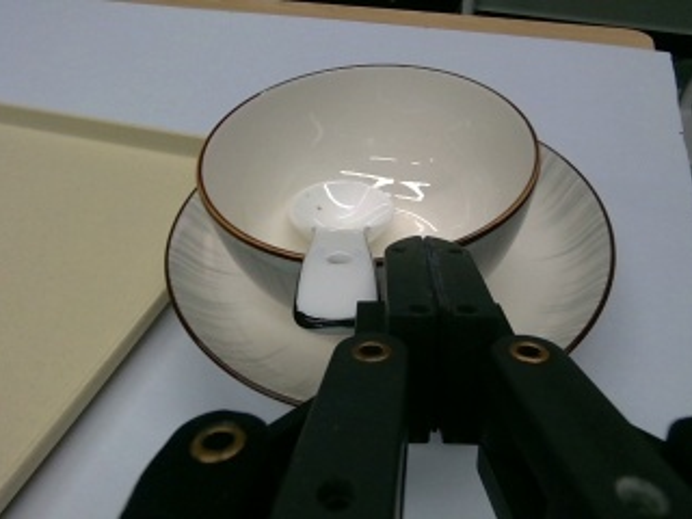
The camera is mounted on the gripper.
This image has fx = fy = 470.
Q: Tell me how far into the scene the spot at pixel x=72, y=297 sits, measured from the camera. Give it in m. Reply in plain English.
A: About 0.223 m from the camera.
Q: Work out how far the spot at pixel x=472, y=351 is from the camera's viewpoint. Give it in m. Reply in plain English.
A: Roughly 0.077 m.
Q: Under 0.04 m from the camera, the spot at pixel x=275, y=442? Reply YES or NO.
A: NO.
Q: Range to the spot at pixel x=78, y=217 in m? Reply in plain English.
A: Depth: 0.263 m.
